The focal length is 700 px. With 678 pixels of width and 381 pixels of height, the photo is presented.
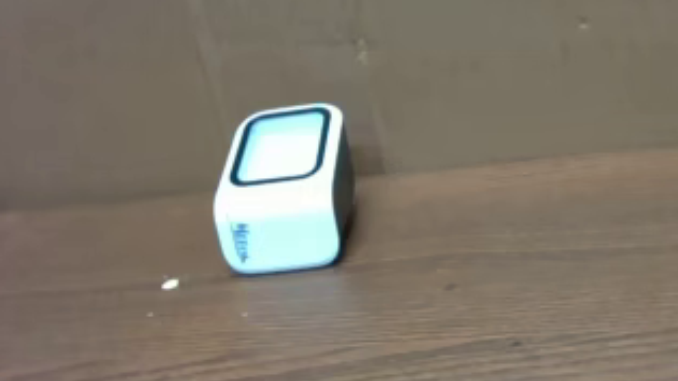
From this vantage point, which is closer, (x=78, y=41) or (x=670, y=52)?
(x=670, y=52)

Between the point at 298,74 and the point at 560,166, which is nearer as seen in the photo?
the point at 560,166

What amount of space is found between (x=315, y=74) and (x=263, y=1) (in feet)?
0.250

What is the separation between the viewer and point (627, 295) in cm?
40.5

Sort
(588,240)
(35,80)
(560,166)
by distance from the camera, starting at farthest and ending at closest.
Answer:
(35,80) → (560,166) → (588,240)

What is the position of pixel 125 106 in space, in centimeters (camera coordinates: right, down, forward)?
(-20.0, -8.1, 72.1)

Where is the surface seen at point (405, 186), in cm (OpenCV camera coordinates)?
(6.2, -0.4, 62.8)

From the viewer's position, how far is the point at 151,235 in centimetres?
65.7

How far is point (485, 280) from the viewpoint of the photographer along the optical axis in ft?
1.506

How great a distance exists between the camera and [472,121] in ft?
2.046

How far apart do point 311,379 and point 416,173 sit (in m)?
0.280

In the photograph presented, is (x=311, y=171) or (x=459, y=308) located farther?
(x=311, y=171)

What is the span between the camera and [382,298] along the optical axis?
0.475 meters

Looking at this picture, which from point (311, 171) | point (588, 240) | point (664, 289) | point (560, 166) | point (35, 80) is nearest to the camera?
point (664, 289)

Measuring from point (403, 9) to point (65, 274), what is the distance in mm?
359

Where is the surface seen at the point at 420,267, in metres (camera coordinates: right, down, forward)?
(0.060, 0.055, 0.497)

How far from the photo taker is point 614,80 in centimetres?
57.0

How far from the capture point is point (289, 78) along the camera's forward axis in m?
0.658

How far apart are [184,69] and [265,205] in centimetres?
22.5

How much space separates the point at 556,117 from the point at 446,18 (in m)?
0.130

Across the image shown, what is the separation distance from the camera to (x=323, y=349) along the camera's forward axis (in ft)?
1.437

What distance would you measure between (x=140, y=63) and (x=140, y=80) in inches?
0.67

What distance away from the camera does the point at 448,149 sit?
0.642 metres
